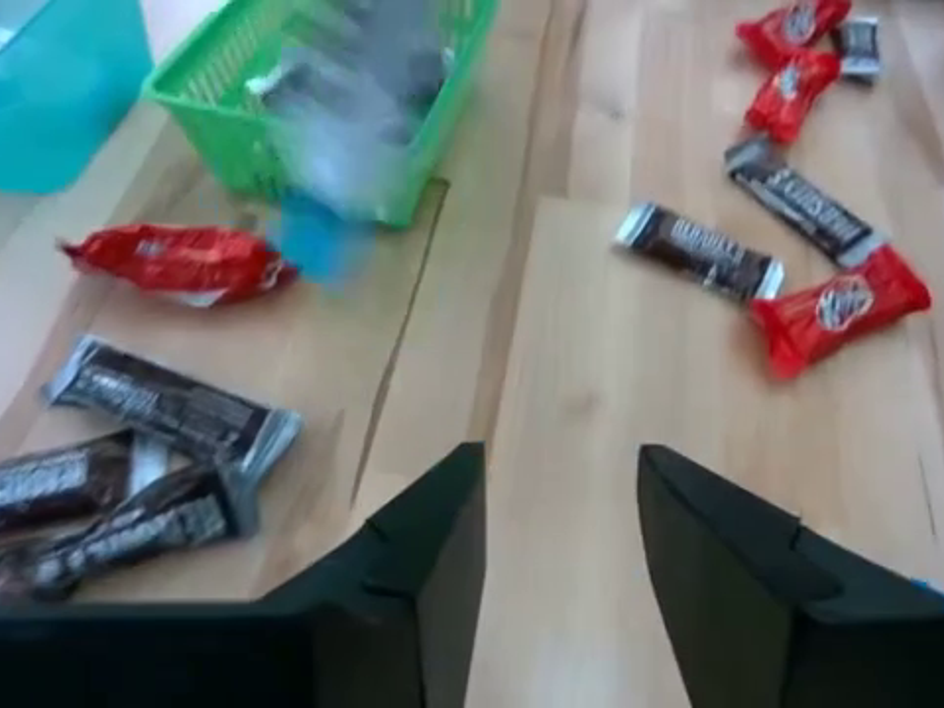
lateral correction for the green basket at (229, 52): left
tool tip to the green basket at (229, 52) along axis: 8 inches
